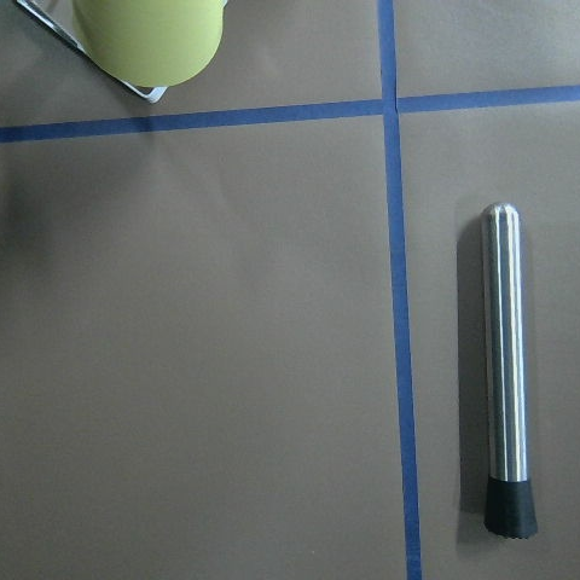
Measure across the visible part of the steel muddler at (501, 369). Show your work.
True size: about 20.8 cm
Opposite edges: (493, 205), (511, 538)
Size in pixels = sqrt((511 - 493)^2 + (538 - 205)^2) = 333 px
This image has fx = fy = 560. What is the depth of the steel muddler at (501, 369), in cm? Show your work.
Depth = focal length * true size / size in pixels = 560 * 20.8 / 333 = 35.0 cm
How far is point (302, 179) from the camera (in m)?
0.366
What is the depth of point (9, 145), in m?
0.371
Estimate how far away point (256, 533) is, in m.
0.380
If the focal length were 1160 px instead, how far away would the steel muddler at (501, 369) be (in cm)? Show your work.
Depth = focal length * true size / size in pixels = 1160 * 20.8 / 333 = 72.5 cm
